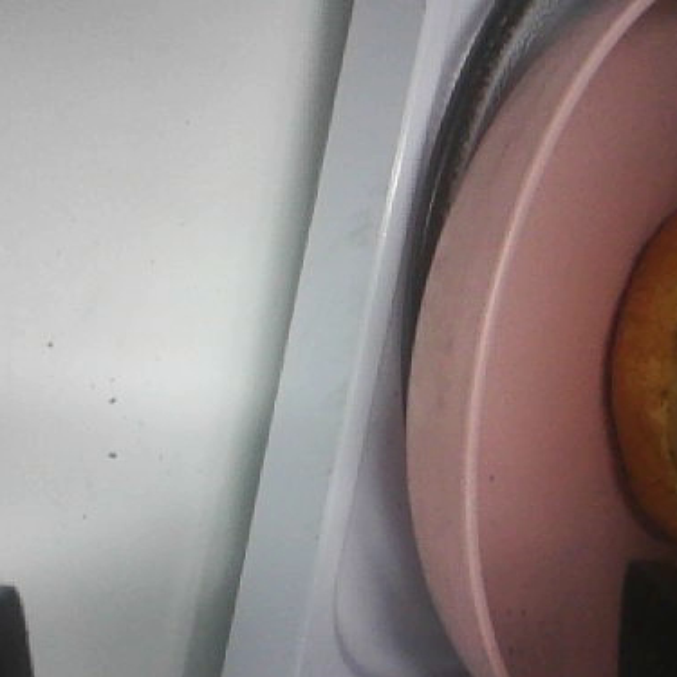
The side of the gripper that the pink plate at (665, 94) is on is the right.
Measured in the wrist cam image, the pink plate at (665, 94)'s vertical distance from the end effector's aim line is 6 cm up.
The gripper's remaining advance to be level with the pink plate at (665, 94) is 14 cm.
